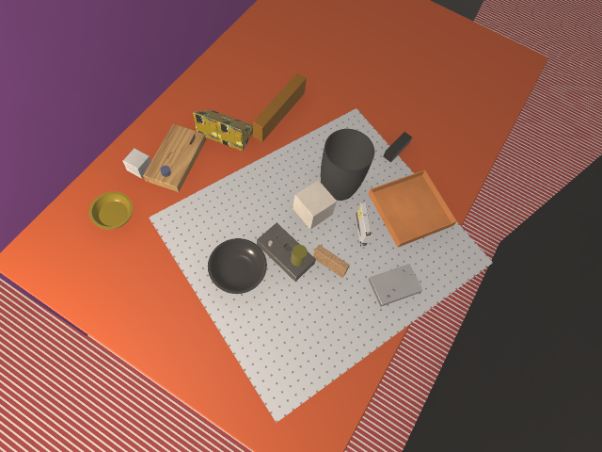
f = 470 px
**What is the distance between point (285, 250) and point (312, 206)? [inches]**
4

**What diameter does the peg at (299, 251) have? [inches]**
1

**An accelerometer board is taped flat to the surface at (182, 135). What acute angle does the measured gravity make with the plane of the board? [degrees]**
90

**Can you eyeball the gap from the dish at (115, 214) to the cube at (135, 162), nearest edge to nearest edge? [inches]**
2

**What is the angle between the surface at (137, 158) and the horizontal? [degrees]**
1

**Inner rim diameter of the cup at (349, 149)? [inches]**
3

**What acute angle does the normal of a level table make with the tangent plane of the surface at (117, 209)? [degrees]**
90

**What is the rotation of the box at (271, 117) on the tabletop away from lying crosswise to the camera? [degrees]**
57

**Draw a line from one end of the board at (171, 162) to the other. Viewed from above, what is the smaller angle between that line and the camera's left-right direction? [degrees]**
71

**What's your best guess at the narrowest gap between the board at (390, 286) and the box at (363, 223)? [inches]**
2

